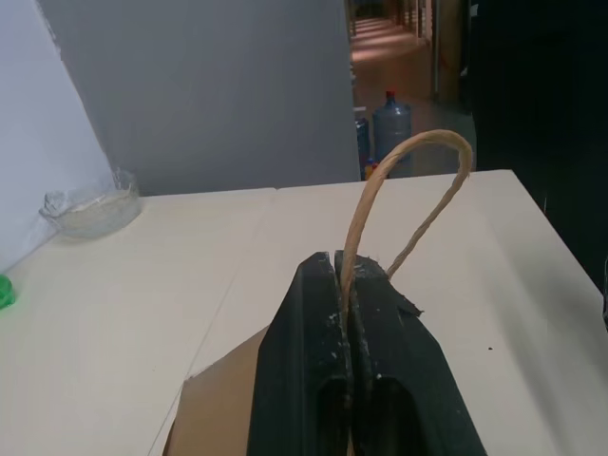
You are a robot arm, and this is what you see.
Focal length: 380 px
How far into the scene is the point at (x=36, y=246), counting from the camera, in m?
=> 0.639 m
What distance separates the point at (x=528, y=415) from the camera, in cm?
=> 26.9 cm
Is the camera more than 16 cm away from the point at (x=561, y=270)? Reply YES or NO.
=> YES
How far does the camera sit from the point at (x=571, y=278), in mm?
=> 372 mm
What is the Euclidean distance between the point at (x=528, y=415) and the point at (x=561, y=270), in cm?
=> 18.1 cm
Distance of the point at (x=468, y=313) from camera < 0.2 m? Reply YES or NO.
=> NO
